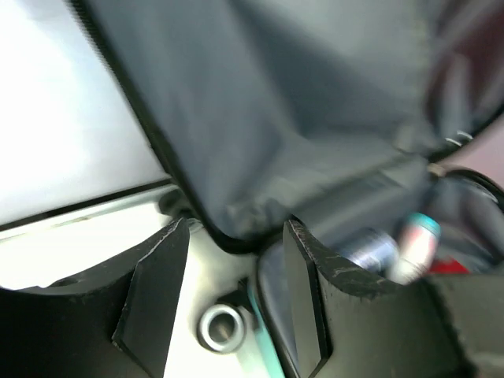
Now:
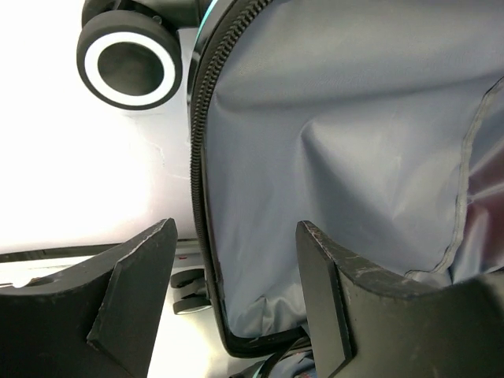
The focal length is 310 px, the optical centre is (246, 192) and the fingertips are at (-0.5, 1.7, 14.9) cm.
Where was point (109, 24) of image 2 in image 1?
out of view
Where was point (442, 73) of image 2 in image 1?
out of view
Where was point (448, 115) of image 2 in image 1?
out of view
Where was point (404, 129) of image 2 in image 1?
out of view
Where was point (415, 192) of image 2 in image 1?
[364, 22]
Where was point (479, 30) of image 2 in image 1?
out of view
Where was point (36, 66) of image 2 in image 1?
out of view
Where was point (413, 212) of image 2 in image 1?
[371, 48]
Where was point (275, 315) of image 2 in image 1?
[266, 214]
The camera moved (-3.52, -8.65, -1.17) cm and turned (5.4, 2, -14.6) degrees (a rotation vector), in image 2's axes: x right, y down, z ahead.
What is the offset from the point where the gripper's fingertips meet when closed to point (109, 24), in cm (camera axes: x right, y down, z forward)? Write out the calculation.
Match in image 1: out of view, so can't triangulate
Depth by eye ~ 14.8 cm
Right of the camera = (x - centre x) * depth / focal length = (109 - 246) * 14.8 / 310 = -6.5 cm
Down from the camera = (y - centre y) * depth / focal length = (24 - 192) * 14.8 / 310 = -8.0 cm
From the fingertips = (right, down, depth) - fingertips = (-6.5, -8.0, 14.8) - (-0.5, 1.7, 14.9) = (-6.0, -9.7, -0.1) cm
Would the fingertips close on that exact spot? no
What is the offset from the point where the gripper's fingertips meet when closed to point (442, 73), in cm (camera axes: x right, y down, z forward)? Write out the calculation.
Match in image 1: out of view, so can't triangulate
Depth by eye ~ 23.1 cm
Right of the camera ~ 14.9 cm
Down from the camera ~ -8.9 cm
From the fingertips = (right, down, depth) - fingertips = (14.9, -8.9, 23.1) - (-0.5, 1.7, 14.9) = (15.4, -10.6, 8.2) cm
Would the fingertips close on that exact spot? no
